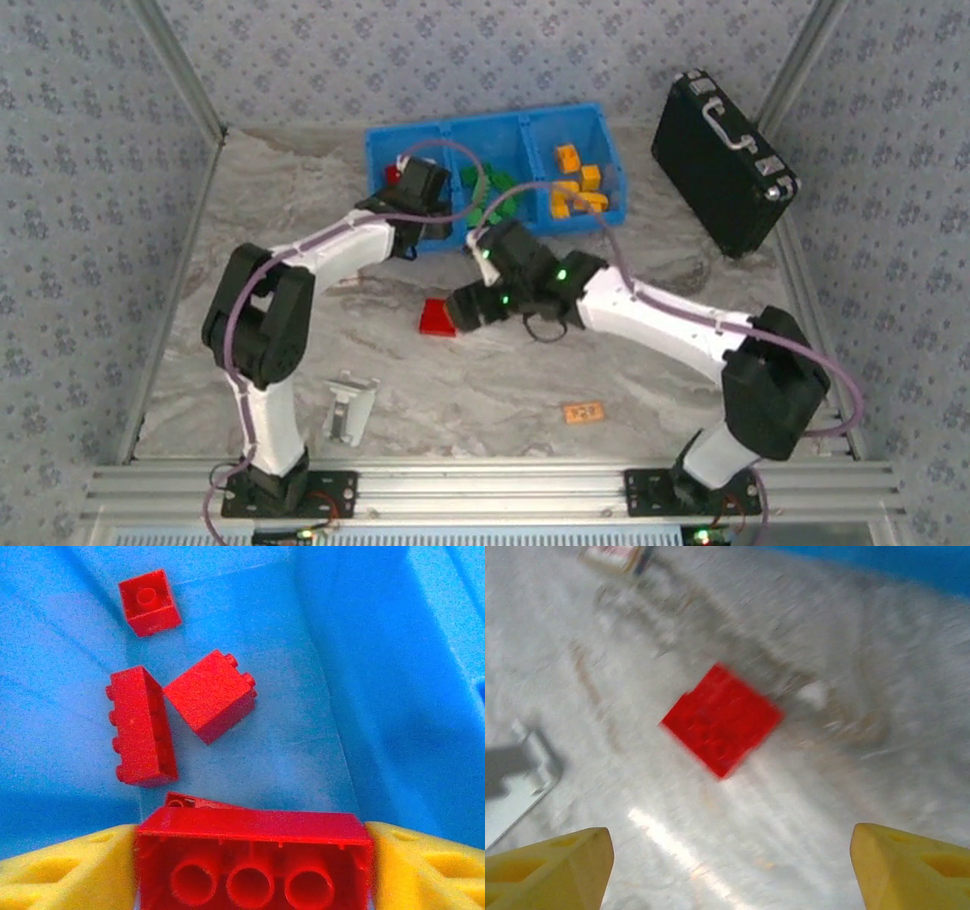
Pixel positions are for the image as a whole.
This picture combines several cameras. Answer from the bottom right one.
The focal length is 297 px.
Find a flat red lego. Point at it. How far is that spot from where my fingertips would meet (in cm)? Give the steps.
Where the fingertips would meet: pixel (731, 840), depth ≈ 9.3 cm
Flat red lego: pixel (721, 719), depth ≈ 21.2 cm
Forward = object depth − fingertip depth = 21.2 − 9.3 = 11.9 cm
Right of the fingertips ≈ -0.6 cm
Down from the fingertips ≈ -4.2 cm
Straight-line distance = √(forward² + right² + down²) = √(11.9² + (-0.6)² + (-4.2)²) = 12.6 cm
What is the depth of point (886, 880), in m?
0.074
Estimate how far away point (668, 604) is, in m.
0.260
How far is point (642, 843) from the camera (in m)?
0.235
